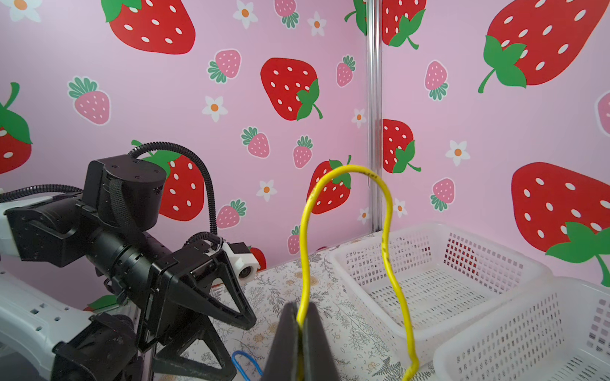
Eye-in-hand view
distance camera to pixel (95, 173): 25 cm
depth reading for pixel (547, 275): 45 cm
pixel (272, 158) vs pixel (87, 156) nearer: Pixel (87, 156)
pixel (317, 369) camera distance: 7 cm
est. distance pixel (272, 158) to pixel (95, 173): 51 cm
distance pixel (547, 275) to pixel (440, 171): 32 cm
est. distance pixel (317, 369) to pixel (87, 156): 70 cm
